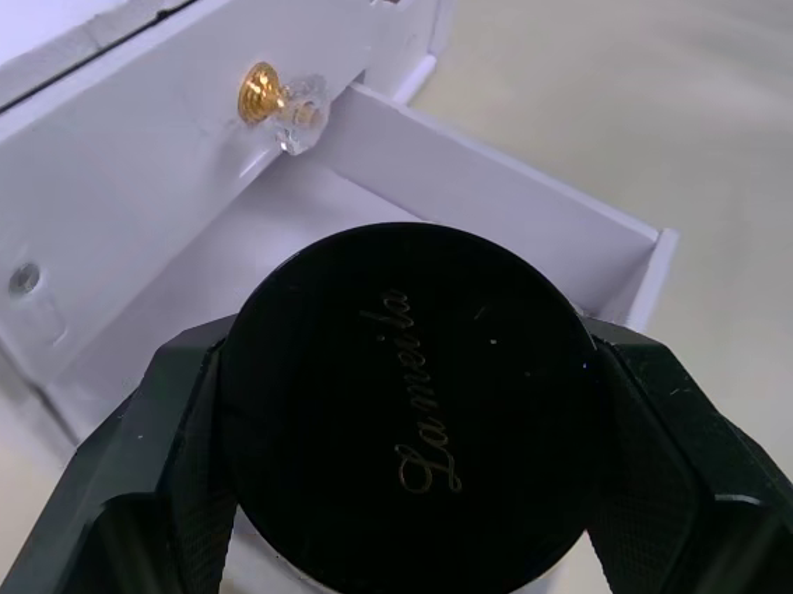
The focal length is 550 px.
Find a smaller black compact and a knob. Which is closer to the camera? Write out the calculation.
Smaller black compact: pixel (409, 410), depth ≈ 7.1 cm
Knob: pixel (294, 109), depth ≈ 13.3 cm
Depths: 7.1 < 13.3
Closer to the camera: smaller black compact
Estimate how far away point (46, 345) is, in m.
0.097
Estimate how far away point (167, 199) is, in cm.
11.2
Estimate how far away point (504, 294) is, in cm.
7.5
